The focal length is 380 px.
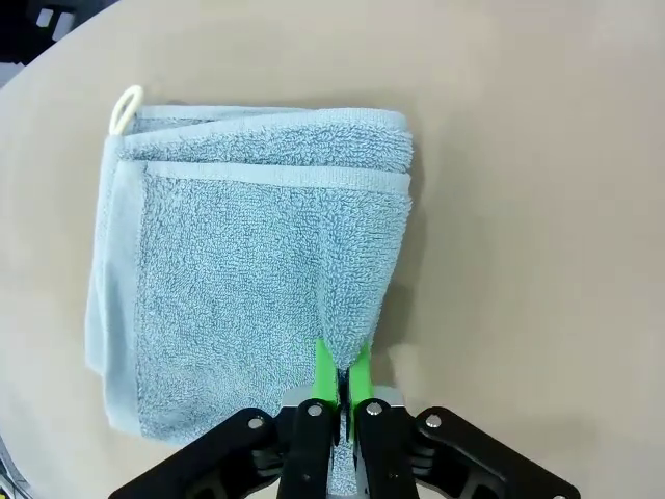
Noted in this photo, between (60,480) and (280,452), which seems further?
(60,480)

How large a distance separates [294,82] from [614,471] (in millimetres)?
259

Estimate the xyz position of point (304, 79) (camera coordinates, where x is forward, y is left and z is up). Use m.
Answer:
(0.157, 0.013, 0.079)

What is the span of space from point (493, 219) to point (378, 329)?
6.9cm

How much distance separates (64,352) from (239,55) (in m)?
0.281

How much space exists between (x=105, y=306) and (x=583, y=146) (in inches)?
9.13

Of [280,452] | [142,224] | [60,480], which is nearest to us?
[280,452]

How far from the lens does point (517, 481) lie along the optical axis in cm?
7.0

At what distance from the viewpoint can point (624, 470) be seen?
13.4cm

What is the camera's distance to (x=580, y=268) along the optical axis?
0.133 m

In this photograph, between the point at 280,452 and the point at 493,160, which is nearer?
the point at 280,452

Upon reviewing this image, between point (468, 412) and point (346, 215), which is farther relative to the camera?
point (468, 412)

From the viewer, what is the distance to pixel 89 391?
258mm

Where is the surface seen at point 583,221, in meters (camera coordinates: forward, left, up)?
(0.130, -0.101, 0.014)

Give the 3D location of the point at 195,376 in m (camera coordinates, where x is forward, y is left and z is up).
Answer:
(0.164, 0.065, -0.057)

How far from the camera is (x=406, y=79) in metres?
0.143

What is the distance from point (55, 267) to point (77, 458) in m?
0.235

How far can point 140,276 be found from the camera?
0.162 metres

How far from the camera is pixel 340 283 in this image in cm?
13.3

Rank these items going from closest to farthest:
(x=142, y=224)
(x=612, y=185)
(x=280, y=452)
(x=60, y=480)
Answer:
(x=280, y=452) → (x=612, y=185) → (x=142, y=224) → (x=60, y=480)

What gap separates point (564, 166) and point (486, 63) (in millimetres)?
52

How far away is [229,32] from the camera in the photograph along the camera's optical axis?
16.4cm

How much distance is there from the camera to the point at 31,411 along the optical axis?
0.328m
